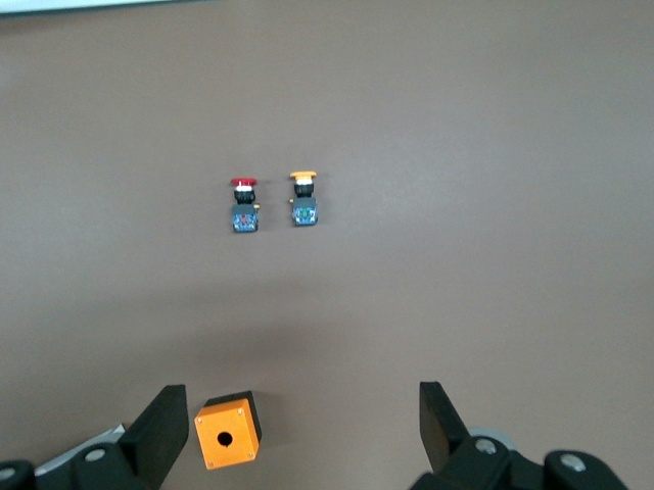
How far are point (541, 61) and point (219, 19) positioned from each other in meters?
0.48

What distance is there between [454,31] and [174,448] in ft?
2.10

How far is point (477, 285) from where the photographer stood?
610 mm

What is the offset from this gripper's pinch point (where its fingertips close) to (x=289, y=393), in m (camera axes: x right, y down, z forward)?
(-0.052, 0.171, 0.456)

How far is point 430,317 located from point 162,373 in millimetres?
427

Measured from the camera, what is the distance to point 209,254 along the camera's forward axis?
605 mm

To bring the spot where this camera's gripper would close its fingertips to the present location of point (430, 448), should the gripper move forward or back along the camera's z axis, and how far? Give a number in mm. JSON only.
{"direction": "back", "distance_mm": 29}

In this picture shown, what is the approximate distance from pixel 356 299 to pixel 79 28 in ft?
1.90

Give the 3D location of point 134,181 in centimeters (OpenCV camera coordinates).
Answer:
(-29.6, -9.9, 59.7)

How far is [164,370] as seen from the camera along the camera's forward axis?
616 mm

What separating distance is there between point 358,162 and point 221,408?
16.34 inches

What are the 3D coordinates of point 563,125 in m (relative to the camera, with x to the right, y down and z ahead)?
(0.355, -0.184, 0.594)

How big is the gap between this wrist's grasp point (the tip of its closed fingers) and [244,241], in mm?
461

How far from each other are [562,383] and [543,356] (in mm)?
54

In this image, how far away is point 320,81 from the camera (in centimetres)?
58.8

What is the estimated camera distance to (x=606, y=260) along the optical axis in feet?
1.99

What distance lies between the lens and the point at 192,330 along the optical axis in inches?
24.09

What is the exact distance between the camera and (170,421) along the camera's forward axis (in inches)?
5.26

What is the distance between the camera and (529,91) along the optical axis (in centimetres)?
59.0

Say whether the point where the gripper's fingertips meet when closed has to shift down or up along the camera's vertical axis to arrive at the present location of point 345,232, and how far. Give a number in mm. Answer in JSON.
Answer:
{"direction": "up", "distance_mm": 82}

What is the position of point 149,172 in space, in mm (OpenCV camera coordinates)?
(-272, -113, 596)

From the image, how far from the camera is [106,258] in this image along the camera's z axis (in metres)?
0.60
